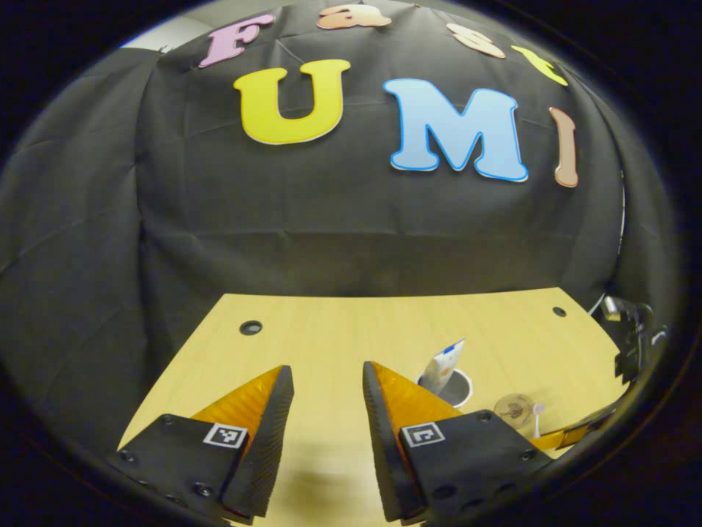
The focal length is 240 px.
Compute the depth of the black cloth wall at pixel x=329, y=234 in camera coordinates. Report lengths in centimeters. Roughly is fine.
65 cm.
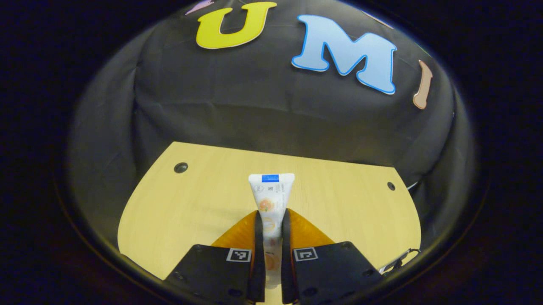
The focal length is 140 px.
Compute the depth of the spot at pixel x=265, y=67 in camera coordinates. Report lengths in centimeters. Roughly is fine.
37 cm.
